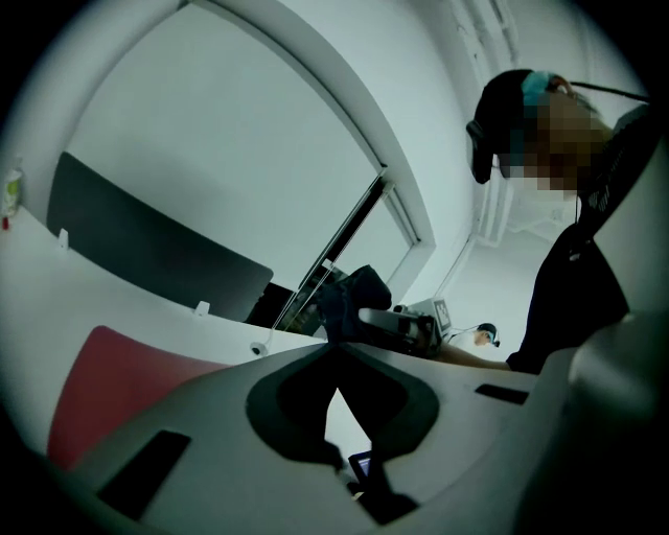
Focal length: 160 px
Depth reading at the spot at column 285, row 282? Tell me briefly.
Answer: Depth: 29.1 in.
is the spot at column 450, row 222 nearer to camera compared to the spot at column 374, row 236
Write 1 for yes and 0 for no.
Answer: 0
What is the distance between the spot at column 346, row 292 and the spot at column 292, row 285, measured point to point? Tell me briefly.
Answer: Roughly 24.0 in in a straight line.
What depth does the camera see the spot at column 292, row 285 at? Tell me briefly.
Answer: Its depth is about 30.3 in.
